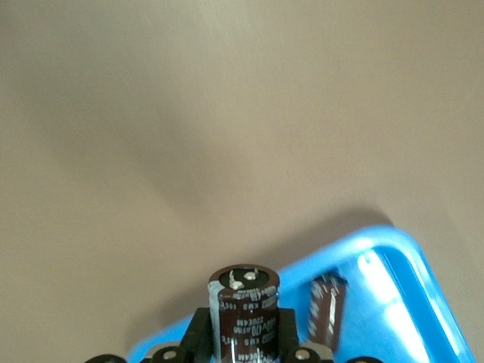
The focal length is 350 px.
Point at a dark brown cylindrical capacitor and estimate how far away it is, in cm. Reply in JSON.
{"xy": [242, 290], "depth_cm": 13.7}
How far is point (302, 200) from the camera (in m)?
0.287
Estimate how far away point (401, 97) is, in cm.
27.3
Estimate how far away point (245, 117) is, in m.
0.277
